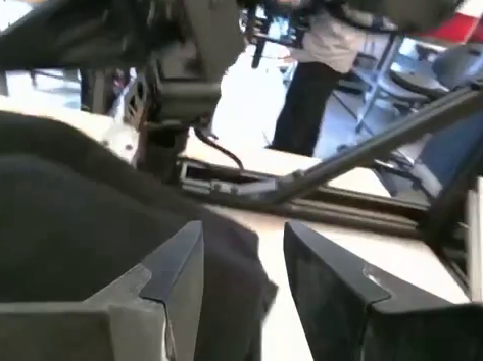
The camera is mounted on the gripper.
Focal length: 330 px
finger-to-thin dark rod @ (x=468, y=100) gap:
35.0 centimetres.
